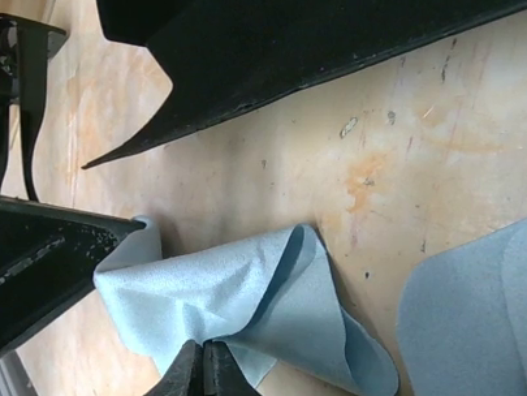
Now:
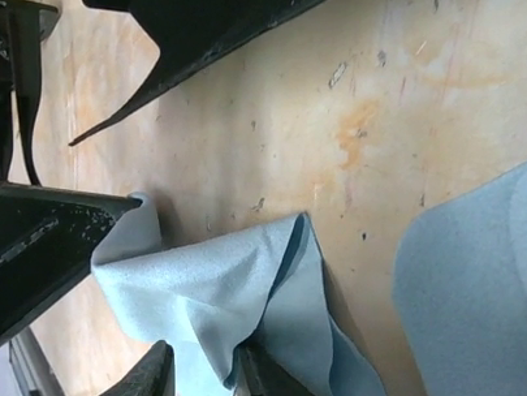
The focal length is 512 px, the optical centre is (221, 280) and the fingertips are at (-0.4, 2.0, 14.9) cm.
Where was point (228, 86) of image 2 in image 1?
[240, 125]
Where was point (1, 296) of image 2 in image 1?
[4, 309]
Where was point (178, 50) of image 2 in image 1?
[193, 87]
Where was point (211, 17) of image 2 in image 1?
[229, 61]
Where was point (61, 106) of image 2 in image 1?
[62, 124]
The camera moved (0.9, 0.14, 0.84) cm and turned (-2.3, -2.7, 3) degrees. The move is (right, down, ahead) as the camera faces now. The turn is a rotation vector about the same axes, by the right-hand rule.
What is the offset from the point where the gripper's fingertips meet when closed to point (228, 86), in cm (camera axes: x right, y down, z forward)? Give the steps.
Match in image 1: (240, 125)
Lens distortion: small
Without the rotation = (240, 125) rotated by (2.3, 2.7, -3) degrees = (256, 100)
Parallax in x = 256 − 228 = 28 px
Pixels from centre = 256 − 221 = 35 px
Depth = (focal length × move right − pixels from centre × move ahead) ÷ parallax = (512 × 0.9 − 35 × 0.84) ÷ 28 = (460.8 − 29.4) ÷ 28 = 431.4 ÷ 28 = 15.4 cm
Right of the camera = (x − centre x) × depth ÷ focal length = (228 − 221) × 15.4 ÷ 512 = 0.2 cm
Down from the camera = (y − centre y) × depth ÷ focal length = (86 − 280) × 15.4 ÷ 512 = -5.8 cm
Offset = (right, down, depth) − fingertips = (0.2, -5.8, 15.4) − (-0.4, 2.0, 14.9) = (0.6, -7.8, 0.5) cm
Is that point where the fingertips would close? no
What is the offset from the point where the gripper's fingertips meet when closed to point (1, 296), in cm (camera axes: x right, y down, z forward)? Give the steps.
Match in image 1: (4, 309)
Lens distortion: small
Without the rotation = (4, 309) rotated by (2.3, 2.7, -3) degrees = (34, 299)
Parallax in x = 34 − 1 = 33 px
Pixels from centre = 34 − 221 = -187 px
Depth = (focal length × move right − pixels from centre × move ahead) ÷ parallax = (512 × 0.9 − (-187) × 0.84) ÷ 33 = (460.8 − (-157.08)) ÷ 33 = 617.88 ÷ 33 = 18.7 cm
Right of the camera = (x − centre x) × depth ÷ focal length = (1 − 221) × 18.7 ÷ 512 = -8.0 cm
Down from the camera = (y − centre y) × depth ÷ focal length = (296 − 280) × 18.7 ÷ 512 = 0.6 cm
Offset = (right, down, depth) − fingertips = (-8.0, 0.6, 18.7) − (-0.4, 2.0, 14.9) = (-7.6, -1.4, 3.8) cm
Is that point where the fingertips would close? no
